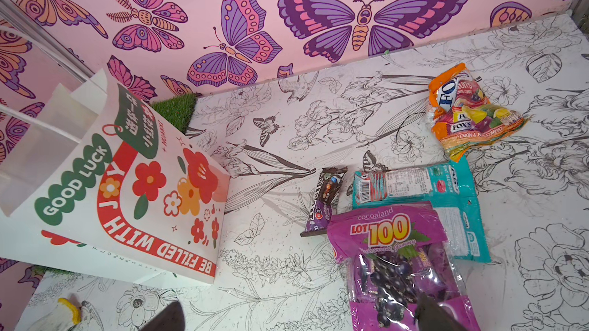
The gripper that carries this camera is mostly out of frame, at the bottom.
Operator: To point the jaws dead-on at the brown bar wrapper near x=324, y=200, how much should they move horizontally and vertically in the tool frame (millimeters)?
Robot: Aligning the claw with the brown bar wrapper near x=324, y=200 in the gripper's own frame takes 37 mm right and 109 mm down.
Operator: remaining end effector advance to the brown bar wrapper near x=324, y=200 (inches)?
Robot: Only counting the approach direction, the brown bar wrapper near x=324, y=200 is forward of the fingertip plane by 10.5 in.
